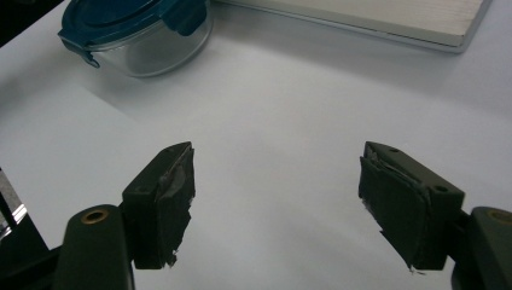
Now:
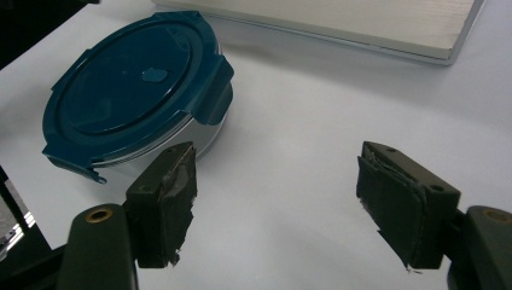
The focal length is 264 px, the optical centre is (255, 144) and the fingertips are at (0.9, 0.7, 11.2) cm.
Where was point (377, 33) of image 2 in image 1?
[385, 18]
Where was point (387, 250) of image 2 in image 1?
[390, 249]
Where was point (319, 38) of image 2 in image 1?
[322, 23]
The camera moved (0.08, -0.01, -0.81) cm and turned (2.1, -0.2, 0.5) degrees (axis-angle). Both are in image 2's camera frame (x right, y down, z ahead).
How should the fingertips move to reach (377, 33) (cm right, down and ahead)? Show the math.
Match in image 1: (385, 18)
Lens distortion: small
Without the rotation = (385, 18) rotated by (-2.1, 0.2, -0.5) degrees = (383, 28)
Shift in x = 383 - 377 = 6 px, too small to triangulate
Depth by eye ~ 22.2 cm
Right of the camera ~ 10.4 cm
Down from the camera ~ -9.5 cm
From the fingertips = (right, down, depth) - fingertips = (10.4, -9.5, 22.2) - (0.9, 0.7, 11.2) = (9.5, -10.2, 11.0) cm
If I closed now, would that point be between the fingertips? no
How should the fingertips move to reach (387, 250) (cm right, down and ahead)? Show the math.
Match in image 1: (390, 249)
Lens distortion: small
Without the rotation = (390, 249) rotated by (-2.1, 0.2, -0.5) degrees = (394, 259)
Shift in y = 259 - 250 = 9 px, too small to triangulate
Depth by eye ~ 15.2 cm
Right of the camera = (x - centre x) * depth / focal length = (387 - 255) * 15.2 / 264 = 7.6 cm
Down from the camera = (y - centre y) * depth / focal length = (250 - 144) * 15.2 / 264 = 6.1 cm
From the fingertips = (right, down, depth) - fingertips = (7.6, 6.1, 15.2) - (0.9, 0.7, 11.2) = (6.7, 5.4, 4.0) cm
If I closed now, would that point be between the fingertips? no
